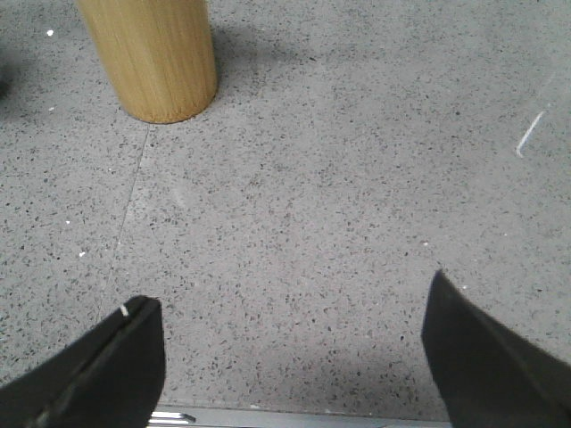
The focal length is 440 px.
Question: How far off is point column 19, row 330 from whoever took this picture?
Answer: Approx. 10.2 inches.

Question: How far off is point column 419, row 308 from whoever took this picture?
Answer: Approx. 10.4 inches.

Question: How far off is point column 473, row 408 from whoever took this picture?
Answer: Approx. 3.5 inches.

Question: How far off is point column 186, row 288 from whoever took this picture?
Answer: Approx. 10.7 inches.

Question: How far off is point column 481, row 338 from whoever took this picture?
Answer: Approx. 3.4 inches.

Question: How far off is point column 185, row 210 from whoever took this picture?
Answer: Approx. 11.8 inches.

